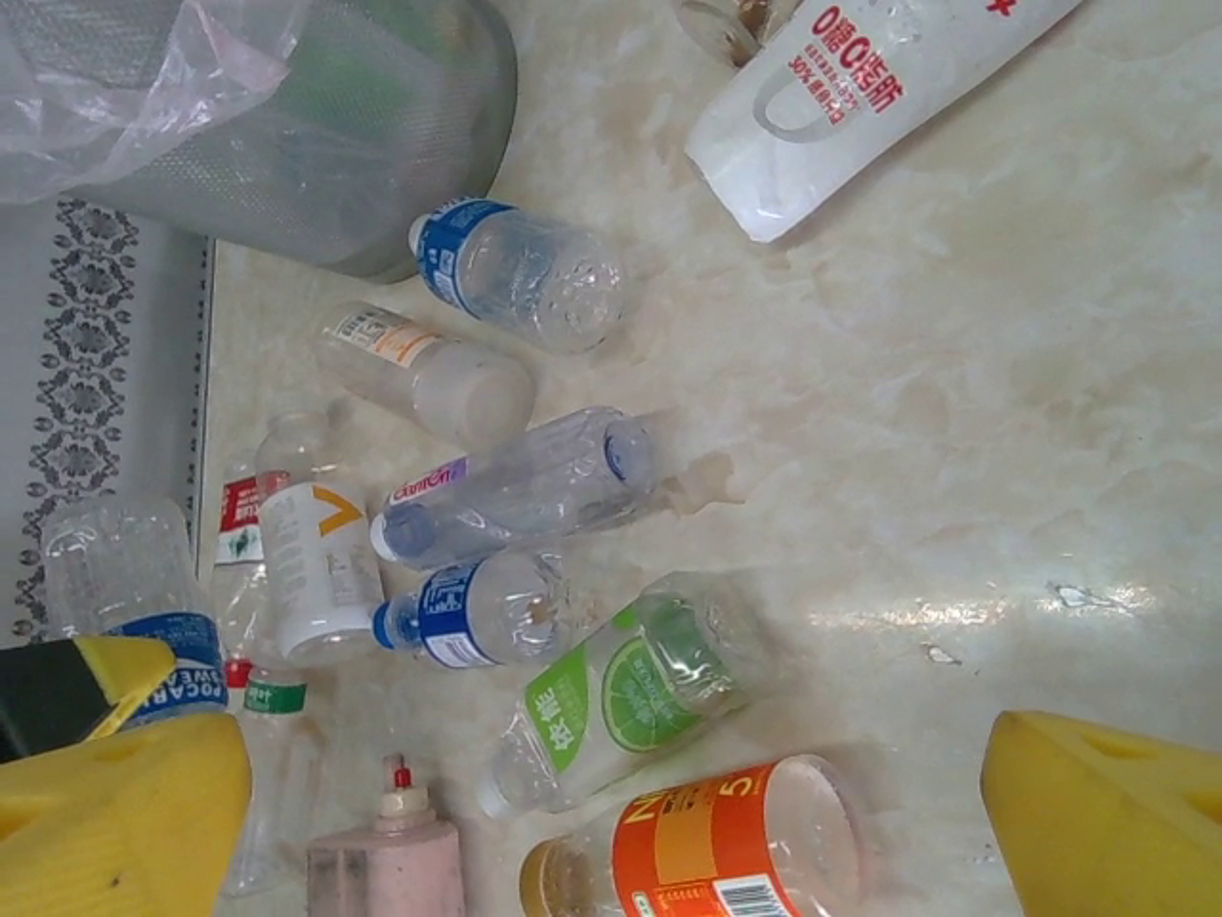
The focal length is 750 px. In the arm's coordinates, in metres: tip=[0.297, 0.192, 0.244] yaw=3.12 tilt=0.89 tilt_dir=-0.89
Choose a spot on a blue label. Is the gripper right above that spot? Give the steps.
Blue label: at (443, 234)
Going straight down, the gripper lands at: (1006, 653)
Offset right in the image ≈ -0.242 m
Offset up in the image ≈ 0.216 m
Image right, in the arm's axes = (cos(yaw), sin(yaw)) = (cos(3.12), sin(3.12)) = (-1.000, 0.022)
Image up, in the arm's axes = (-sin(yaw), cos(yaw)) = (-0.022, -1.000)
Move = offset right · image right + offset up · image up = -0.242 · (-1.000, 0.022) + 0.216 · (-0.022, -1.000) = (0.237, -0.221) m
Goal = tip + move = (0.297, 0.192) + (0.237, -0.221) = (0.534, -0.029) m
Length of the move = √(0.237² + (-0.221)²) = 0.324 m
Lined up (within 0.02 m)? 0.324 ≥ 0.02, so no
